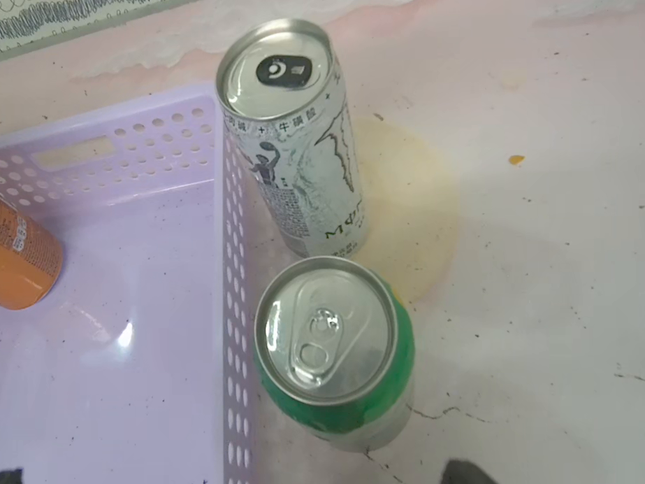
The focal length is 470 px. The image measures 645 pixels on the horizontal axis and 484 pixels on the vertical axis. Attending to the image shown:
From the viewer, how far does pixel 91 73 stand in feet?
1.472

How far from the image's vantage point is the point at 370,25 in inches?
16.04

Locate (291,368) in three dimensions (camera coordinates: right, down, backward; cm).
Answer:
(-1.4, 4.5, -18.2)

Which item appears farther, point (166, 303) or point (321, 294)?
point (166, 303)

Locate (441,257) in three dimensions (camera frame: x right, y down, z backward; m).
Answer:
(0.070, 0.008, -0.313)

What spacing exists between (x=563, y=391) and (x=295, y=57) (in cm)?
20.9

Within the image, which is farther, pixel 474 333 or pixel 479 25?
pixel 479 25

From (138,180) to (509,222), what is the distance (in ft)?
0.867

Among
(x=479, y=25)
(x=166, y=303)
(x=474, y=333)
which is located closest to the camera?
(x=474, y=333)

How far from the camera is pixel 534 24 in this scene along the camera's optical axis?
1.240ft

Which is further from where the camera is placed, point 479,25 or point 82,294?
point 479,25

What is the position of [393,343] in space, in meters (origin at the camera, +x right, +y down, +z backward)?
(0.023, 0.034, -0.181)

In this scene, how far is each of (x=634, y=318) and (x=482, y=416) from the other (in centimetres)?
9.2

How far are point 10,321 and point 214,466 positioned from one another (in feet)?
0.814

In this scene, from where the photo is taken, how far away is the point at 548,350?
0.283 metres

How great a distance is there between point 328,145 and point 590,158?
0.192 m

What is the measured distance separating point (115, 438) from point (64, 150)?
0.634 feet

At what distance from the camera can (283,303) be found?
0.194 metres

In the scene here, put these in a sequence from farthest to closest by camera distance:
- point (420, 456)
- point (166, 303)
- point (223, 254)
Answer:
point (166, 303)
point (420, 456)
point (223, 254)

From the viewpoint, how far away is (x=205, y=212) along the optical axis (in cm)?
35.1

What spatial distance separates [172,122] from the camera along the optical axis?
0.309 metres

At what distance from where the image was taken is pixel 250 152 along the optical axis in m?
0.214

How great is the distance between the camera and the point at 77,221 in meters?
0.369
